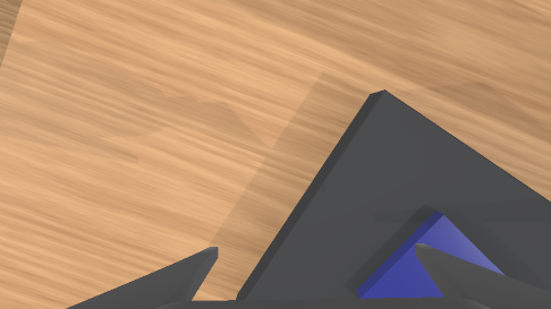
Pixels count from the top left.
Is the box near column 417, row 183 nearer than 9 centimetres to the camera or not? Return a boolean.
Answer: False
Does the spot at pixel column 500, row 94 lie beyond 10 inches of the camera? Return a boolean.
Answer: False
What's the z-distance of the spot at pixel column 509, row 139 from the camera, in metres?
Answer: Close to 0.204 metres.
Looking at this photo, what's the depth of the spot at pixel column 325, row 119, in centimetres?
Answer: Maybe 21.1 centimetres.
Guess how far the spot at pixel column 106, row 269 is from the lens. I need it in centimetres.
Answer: About 23.1 centimetres from the camera.
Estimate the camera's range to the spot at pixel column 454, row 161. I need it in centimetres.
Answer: Around 17.1 centimetres.
